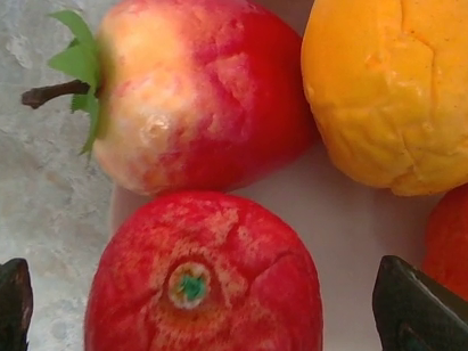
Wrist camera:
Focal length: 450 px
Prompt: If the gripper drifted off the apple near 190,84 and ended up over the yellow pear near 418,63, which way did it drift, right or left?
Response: right

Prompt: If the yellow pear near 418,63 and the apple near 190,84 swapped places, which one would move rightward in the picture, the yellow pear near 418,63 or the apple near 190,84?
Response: the apple

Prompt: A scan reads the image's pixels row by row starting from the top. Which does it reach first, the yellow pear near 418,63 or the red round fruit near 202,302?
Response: the yellow pear

